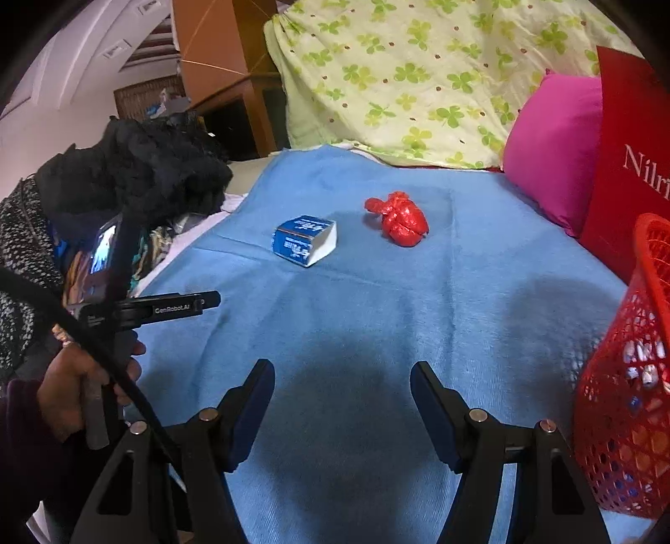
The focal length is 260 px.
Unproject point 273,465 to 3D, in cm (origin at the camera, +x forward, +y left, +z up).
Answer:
(15.8, 5.0, -12.8)

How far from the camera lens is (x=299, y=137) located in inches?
39.21

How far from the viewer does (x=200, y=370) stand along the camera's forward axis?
9.53 inches

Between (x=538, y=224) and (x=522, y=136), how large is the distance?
239mm

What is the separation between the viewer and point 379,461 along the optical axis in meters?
0.151

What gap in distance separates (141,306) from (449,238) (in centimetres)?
36.4

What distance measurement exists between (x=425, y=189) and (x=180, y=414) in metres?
0.559

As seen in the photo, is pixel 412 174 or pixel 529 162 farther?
pixel 412 174

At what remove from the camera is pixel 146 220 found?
1.743 ft

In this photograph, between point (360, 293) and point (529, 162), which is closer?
point (360, 293)

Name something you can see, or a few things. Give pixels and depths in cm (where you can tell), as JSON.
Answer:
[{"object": "small blue carton", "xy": [305, 239], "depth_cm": 34.4}, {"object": "red paper bag", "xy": [628, 137]}, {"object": "blue blanket", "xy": [335, 317], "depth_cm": 26.4}, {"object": "clover-print cover", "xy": [419, 71]}, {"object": "crumpled red plastic bag", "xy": [399, 220], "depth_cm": 31.8}, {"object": "magenta pillow", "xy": [552, 150]}]

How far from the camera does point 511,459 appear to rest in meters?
0.059

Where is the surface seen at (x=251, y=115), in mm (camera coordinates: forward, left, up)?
(828, 361, 744)

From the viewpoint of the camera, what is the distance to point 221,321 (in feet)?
0.965

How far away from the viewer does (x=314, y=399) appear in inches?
7.83

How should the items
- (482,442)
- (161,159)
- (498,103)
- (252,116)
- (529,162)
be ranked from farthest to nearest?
(252,116) > (498,103) > (161,159) > (529,162) > (482,442)

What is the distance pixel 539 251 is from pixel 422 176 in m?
0.389

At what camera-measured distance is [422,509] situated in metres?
0.118
